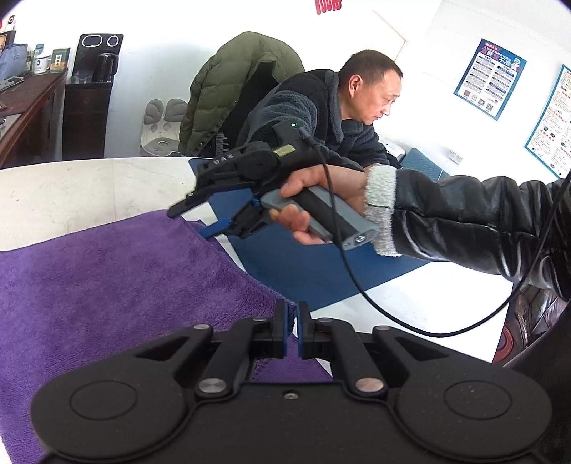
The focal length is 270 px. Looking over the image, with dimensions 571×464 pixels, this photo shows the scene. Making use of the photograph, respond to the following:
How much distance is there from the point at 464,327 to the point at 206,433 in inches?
21.85

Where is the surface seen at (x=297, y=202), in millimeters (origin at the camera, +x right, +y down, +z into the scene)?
(9, -50, 314)

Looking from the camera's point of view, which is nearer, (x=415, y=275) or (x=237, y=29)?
(x=415, y=275)

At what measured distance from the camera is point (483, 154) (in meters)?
2.228

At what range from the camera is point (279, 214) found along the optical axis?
1.026 ft

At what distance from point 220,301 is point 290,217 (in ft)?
0.403

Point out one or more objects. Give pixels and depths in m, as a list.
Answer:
- purple towel (118, 285): 0.237 m
- pale marble table (64, 193): 0.290 m
- blue mat (310, 267): 0.397 m

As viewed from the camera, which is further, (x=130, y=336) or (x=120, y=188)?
(x=120, y=188)

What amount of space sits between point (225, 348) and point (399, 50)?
3439 millimetres

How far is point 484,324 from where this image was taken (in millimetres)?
478

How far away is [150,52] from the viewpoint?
1289 mm

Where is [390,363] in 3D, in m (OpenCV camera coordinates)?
(0.033, 0.038, 0.076)

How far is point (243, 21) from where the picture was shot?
1.461 m

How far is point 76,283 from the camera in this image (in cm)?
21.1

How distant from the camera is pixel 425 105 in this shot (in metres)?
2.544

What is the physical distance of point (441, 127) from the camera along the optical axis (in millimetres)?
2485

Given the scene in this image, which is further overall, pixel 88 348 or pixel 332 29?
pixel 332 29

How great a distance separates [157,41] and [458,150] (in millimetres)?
3028
